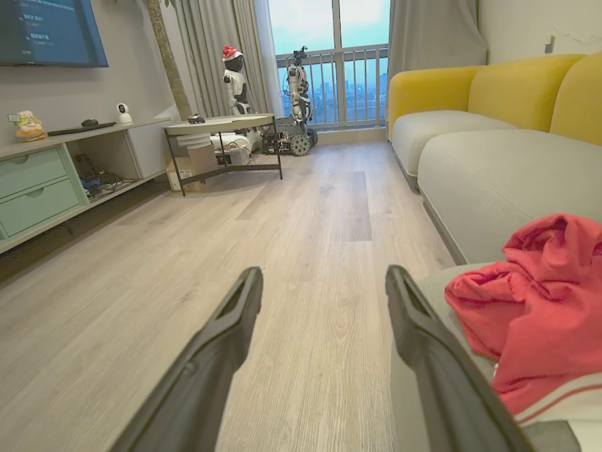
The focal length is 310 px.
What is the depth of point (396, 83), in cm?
266.3
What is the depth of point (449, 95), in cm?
254.7
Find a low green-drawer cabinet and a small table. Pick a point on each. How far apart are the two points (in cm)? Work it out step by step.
Low green-drawer cabinet: at (15, 188), depth: about 127.7 cm
Small table: at (219, 127), depth: about 201.1 cm
Difference in the image plane: about 78.4 cm
Depth difference = 201.1 - 127.7 = 73.4 cm
Straight-line distance = sqrt(difference in the image plane^2 + depth difference^2) = sqrt(78.4^2 + 73.4^2) = 107.4 cm
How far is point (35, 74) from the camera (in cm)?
168.8
